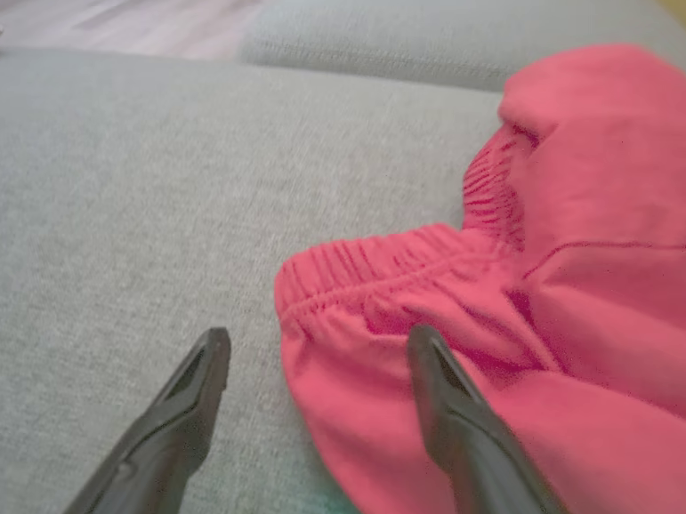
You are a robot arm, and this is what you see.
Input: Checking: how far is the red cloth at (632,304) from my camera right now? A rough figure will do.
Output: About 109 mm
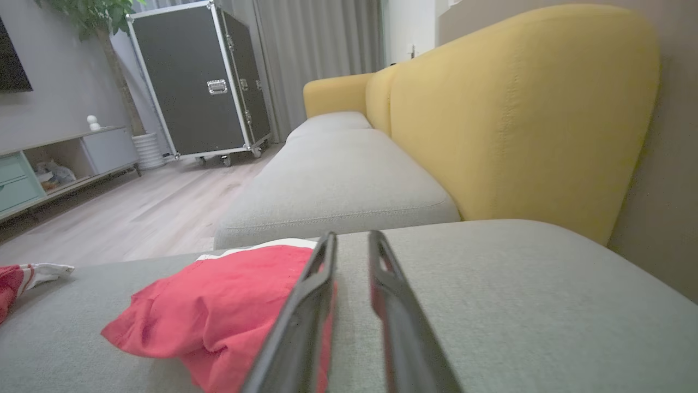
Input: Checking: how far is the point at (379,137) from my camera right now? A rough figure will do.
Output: About 1182 mm
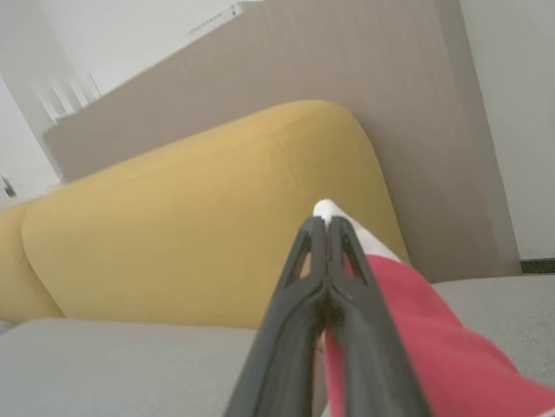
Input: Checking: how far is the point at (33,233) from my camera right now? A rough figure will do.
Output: About 1200 mm
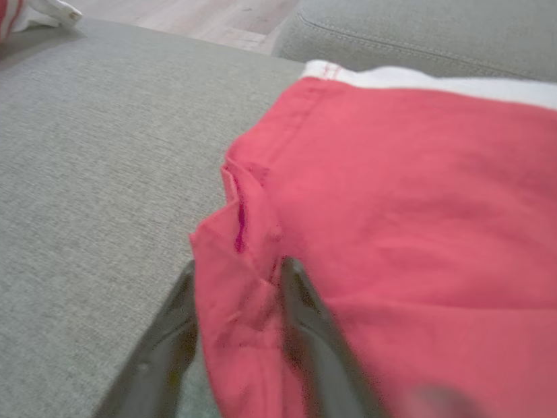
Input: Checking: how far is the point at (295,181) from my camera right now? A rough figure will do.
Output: About 147 mm
